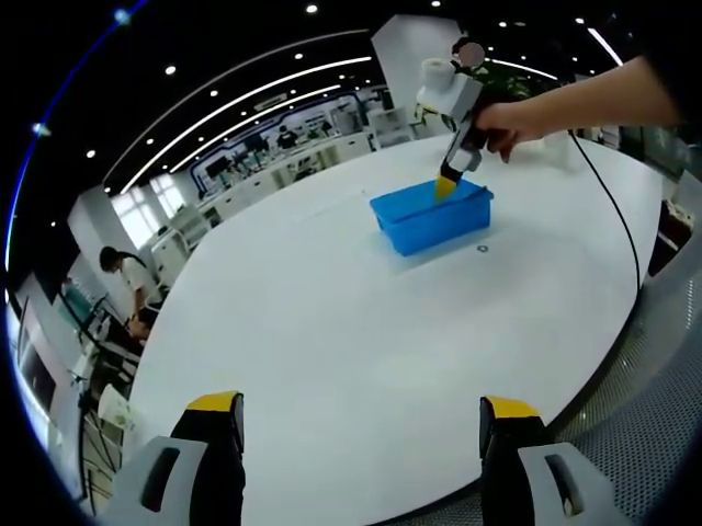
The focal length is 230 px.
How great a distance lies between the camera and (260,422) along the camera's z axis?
0.619ft

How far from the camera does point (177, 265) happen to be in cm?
231.0

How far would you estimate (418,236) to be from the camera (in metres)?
0.301

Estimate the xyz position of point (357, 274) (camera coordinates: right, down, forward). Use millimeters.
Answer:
(-11, -15, 319)

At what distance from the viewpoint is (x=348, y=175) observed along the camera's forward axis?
2.536 feet

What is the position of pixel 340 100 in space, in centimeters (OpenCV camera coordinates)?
(-56.1, -430.0, 408.6)

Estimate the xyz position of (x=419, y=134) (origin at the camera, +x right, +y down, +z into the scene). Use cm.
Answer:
(68.4, -189.5, 239.4)

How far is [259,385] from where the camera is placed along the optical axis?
22.5 centimetres

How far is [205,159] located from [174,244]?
3.485 m

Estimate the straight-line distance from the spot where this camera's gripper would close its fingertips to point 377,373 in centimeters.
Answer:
8.9

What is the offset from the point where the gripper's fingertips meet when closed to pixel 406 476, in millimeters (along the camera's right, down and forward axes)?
(27, 81, 10)

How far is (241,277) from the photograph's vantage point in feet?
1.401

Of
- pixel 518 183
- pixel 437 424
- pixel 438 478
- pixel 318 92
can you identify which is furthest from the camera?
pixel 318 92

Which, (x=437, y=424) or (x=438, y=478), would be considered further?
(x=437, y=424)

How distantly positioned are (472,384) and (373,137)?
2.844 m

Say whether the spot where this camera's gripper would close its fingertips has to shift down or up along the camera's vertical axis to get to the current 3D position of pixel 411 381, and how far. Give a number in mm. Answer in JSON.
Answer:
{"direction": "down", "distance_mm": 24}

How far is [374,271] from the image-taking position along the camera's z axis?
313 millimetres

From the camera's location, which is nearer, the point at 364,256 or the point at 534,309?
the point at 534,309

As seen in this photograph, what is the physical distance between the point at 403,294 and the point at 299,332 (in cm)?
13.1

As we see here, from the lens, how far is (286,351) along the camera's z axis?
25.1cm

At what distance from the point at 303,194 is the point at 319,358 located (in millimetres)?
684

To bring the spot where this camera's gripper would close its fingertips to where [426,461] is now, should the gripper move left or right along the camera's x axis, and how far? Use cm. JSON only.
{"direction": "right", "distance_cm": 4.2}

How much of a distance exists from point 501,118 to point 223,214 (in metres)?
2.836

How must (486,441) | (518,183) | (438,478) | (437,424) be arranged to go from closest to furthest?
(486,441), (438,478), (437,424), (518,183)

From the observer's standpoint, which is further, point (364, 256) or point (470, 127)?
point (364, 256)

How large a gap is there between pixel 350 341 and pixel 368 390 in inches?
2.41

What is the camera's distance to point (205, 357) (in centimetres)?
28.2
